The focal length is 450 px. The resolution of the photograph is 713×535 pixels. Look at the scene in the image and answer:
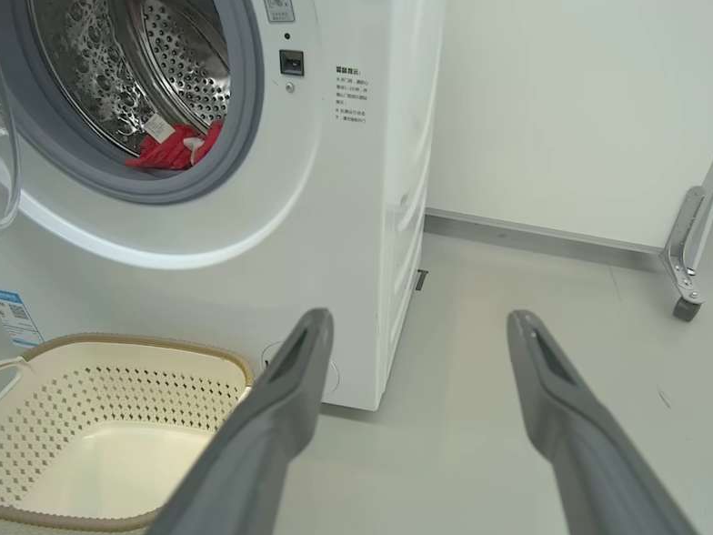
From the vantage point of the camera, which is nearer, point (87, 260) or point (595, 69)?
point (87, 260)

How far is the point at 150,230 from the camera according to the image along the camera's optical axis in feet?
1.779

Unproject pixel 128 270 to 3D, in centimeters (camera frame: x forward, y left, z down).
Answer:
(55.9, 27.1, 0.5)

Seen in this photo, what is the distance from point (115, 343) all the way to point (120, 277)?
3.12 inches

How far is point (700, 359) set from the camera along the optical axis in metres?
0.728

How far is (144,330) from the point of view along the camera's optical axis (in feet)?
2.014

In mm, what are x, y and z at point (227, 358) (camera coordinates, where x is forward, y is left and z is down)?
(531, 148, 106)

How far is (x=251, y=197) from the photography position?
482 mm

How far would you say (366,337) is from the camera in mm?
529

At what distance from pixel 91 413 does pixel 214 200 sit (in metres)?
0.332

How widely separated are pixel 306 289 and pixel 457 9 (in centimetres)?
63.5

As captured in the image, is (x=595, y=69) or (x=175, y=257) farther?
(x=595, y=69)

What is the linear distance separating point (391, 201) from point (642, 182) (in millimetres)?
702

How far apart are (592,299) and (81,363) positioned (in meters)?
0.881

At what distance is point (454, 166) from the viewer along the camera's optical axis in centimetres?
97.3

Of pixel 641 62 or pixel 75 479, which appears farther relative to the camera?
pixel 641 62

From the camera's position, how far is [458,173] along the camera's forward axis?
0.979 metres

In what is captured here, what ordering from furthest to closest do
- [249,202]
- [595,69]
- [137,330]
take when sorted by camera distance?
[595,69] → [137,330] → [249,202]

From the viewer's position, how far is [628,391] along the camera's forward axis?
66.7 cm

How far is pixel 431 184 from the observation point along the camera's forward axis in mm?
1007

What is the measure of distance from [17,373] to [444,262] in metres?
0.746

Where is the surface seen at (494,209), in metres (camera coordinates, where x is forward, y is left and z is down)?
(0.999, -0.316, -0.132)

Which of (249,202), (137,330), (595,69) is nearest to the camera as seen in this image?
(249,202)
